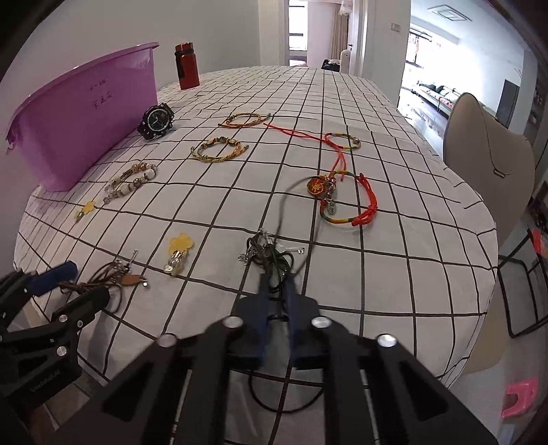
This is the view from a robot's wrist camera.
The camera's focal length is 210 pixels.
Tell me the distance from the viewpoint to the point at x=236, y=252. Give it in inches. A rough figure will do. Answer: 6
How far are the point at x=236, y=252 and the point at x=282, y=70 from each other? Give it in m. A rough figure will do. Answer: 0.93
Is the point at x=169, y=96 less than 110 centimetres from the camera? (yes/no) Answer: Yes.
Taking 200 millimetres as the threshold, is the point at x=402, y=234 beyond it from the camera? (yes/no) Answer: No.
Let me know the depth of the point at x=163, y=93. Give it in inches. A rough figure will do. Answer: 23
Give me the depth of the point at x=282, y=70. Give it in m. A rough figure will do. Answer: 0.72
